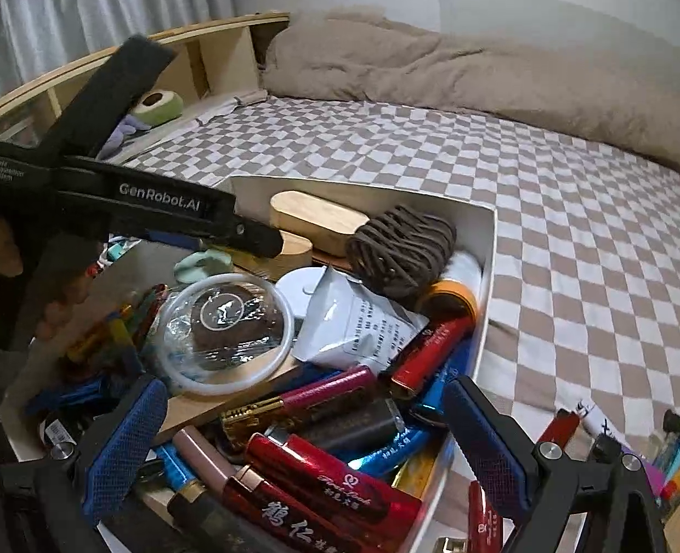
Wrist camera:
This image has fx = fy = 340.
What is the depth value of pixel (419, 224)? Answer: 0.253 meters
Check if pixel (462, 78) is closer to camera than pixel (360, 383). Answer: no
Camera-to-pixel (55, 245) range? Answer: 0.108 meters
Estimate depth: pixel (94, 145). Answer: 0.109 meters
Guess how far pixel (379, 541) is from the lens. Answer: 0.111 meters
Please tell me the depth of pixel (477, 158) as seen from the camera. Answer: 0.568 meters
